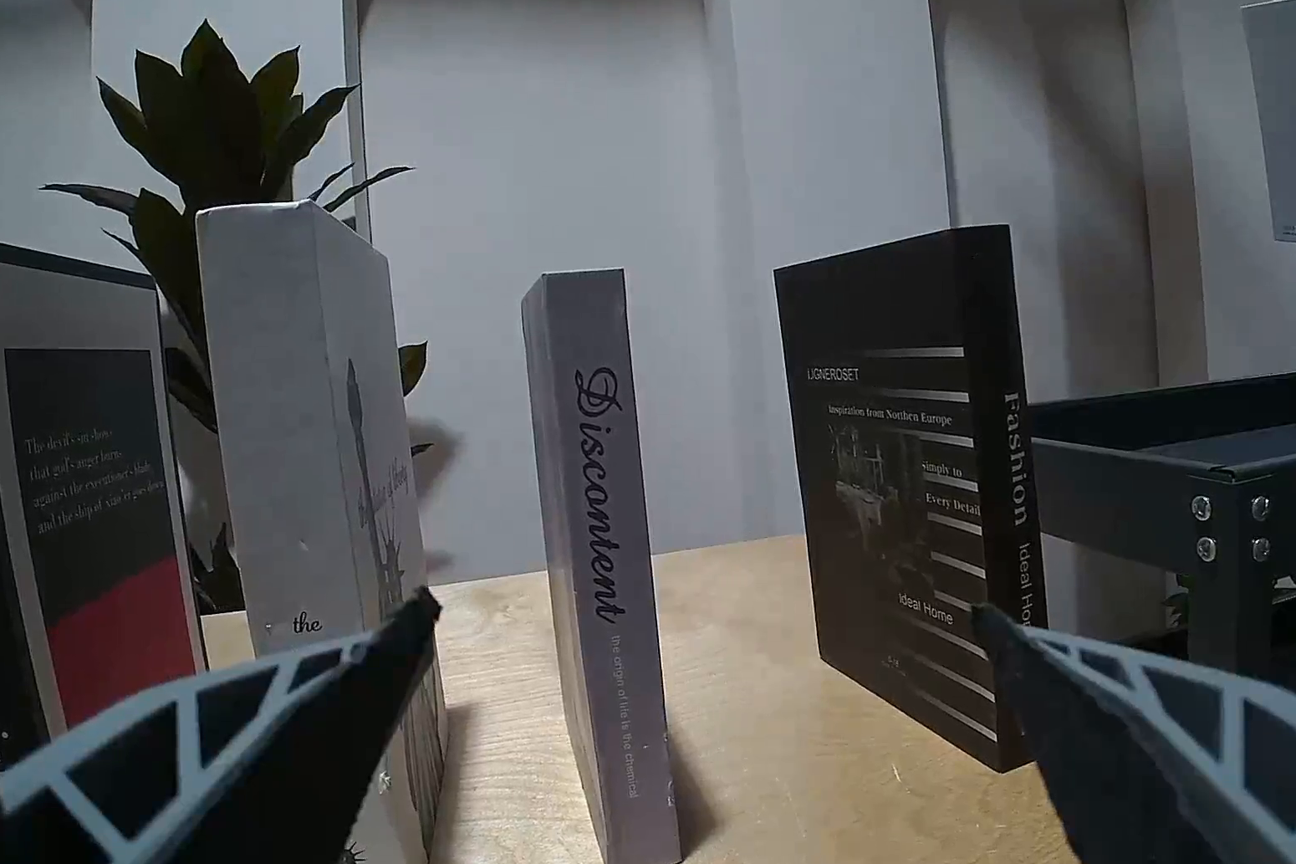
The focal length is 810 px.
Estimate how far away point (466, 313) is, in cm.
177.2
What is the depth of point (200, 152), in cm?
116.2
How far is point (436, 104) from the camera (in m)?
1.731
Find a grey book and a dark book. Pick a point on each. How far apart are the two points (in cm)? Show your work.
Grey book: pixel (588, 456), depth ~ 30.0 cm
Dark book: pixel (900, 335), depth ~ 38.7 cm
Difference in the image plane ~ 14.5 cm
Depth difference = 38.7 - 30.0 = 8.7 cm
Total distance = sqrt(difference in the image plane**2 + depth difference**2) = sqrt(14.5**2 + 8.7**2) = 16.9 cm
